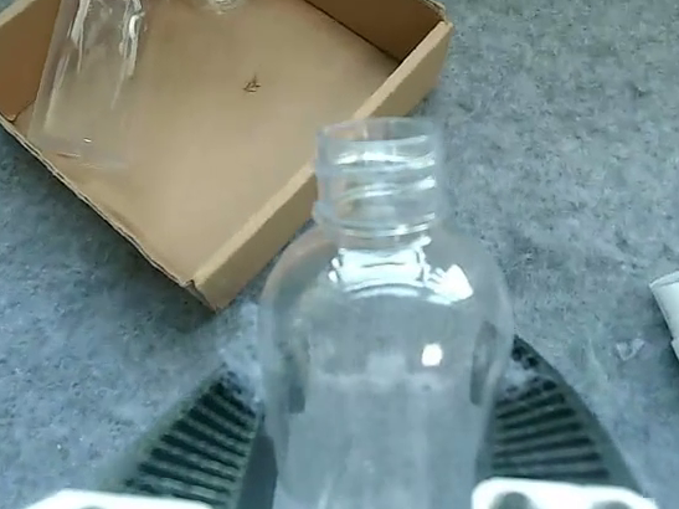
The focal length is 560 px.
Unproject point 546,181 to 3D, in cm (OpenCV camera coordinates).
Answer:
(9.4, -3.3, 25.6)

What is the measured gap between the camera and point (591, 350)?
228 millimetres

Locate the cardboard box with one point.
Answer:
(305,202)

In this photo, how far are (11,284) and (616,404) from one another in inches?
9.96

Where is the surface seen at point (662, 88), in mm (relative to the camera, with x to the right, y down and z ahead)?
(156, -80, 274)

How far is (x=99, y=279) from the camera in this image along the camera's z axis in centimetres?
23.9

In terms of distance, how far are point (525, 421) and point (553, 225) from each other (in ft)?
0.558

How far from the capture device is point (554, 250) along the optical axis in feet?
0.800

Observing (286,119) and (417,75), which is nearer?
(417,75)

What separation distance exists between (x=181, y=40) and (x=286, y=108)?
0.220ft

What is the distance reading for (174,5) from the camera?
11.42 inches

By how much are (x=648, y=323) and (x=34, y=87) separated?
0.288m

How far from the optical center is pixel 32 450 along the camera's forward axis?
0.701 ft

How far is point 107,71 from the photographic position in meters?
0.275

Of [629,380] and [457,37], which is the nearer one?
[629,380]

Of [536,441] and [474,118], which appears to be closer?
[536,441]

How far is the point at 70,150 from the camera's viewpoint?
0.259 meters

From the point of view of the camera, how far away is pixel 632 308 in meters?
0.234
